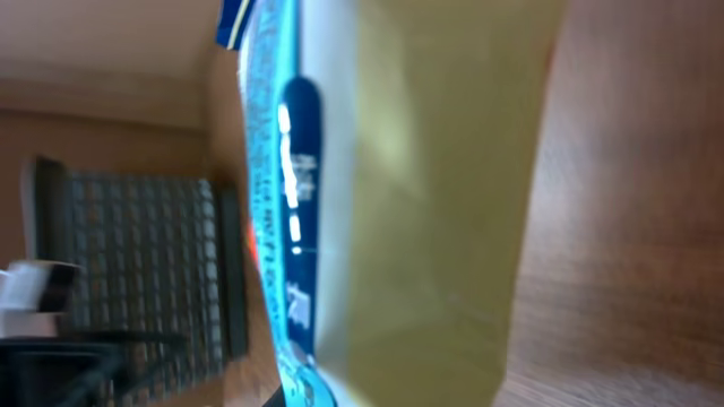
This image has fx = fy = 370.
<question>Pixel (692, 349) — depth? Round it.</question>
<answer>0.13 m</answer>
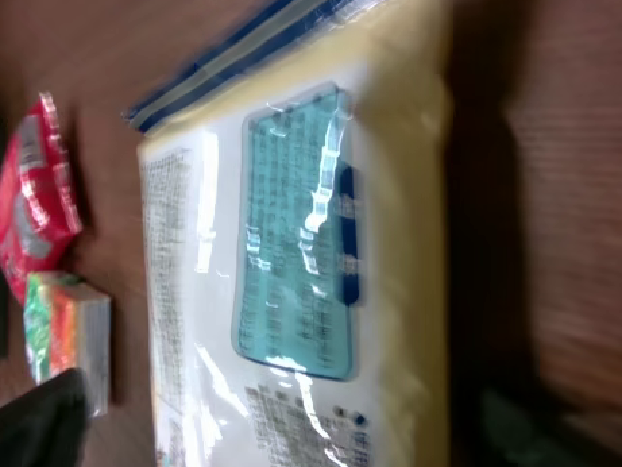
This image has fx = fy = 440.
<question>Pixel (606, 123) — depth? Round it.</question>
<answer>0.08 m</answer>
